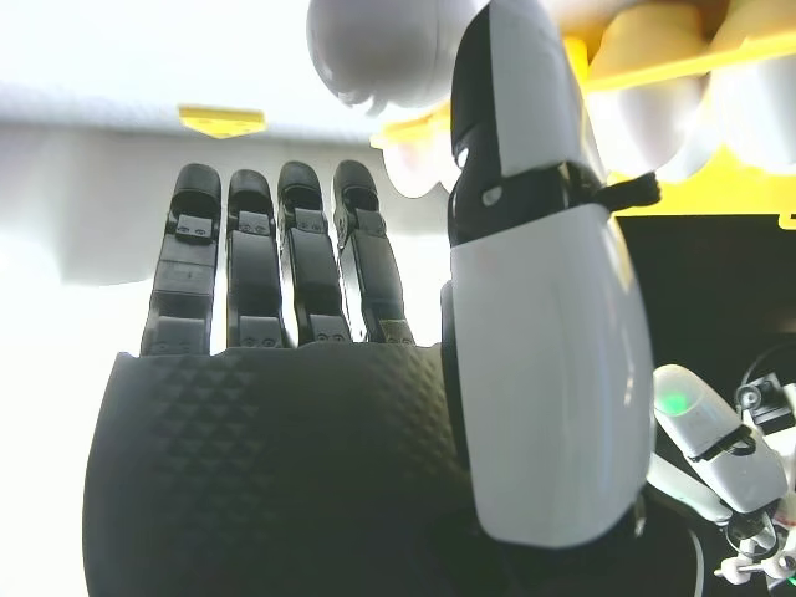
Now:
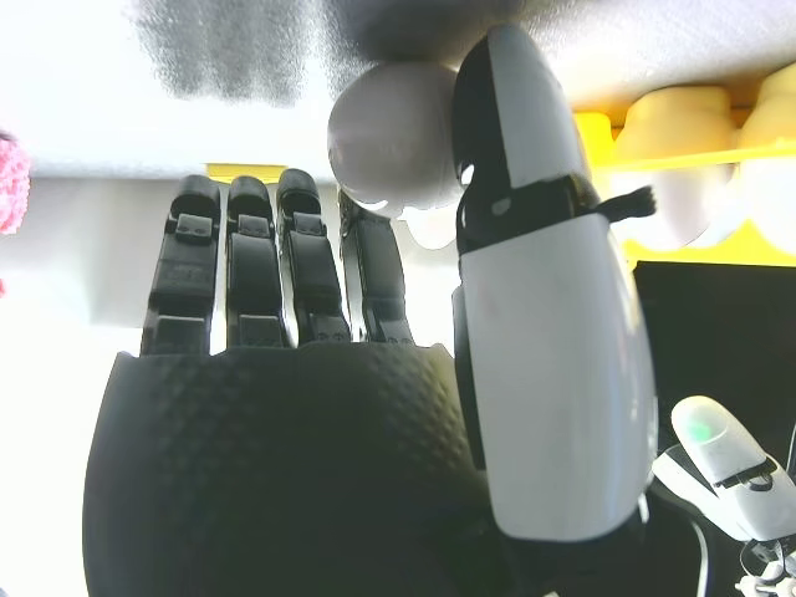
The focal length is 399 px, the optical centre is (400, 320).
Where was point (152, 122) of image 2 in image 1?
[121, 45]
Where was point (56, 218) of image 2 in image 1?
[22, 169]
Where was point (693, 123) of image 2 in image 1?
[664, 36]
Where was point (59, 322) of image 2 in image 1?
[26, 280]
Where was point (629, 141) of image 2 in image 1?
[603, 59]
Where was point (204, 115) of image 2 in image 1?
[175, 35]
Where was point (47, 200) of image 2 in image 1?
[11, 148]
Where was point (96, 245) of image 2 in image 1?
[65, 200]
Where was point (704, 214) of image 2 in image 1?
[676, 133]
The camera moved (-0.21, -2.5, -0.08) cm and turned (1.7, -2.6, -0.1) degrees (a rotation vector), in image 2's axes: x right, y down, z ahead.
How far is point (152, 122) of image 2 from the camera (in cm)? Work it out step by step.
Match in image 1: (121, 45)
Lens distortion: too large to triangulate
Depth ≈ 16.4 cm
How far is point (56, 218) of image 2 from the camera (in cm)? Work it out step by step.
Match in image 1: (22, 169)
Lens distortion: too large to triangulate
Depth ≈ 29.1 cm
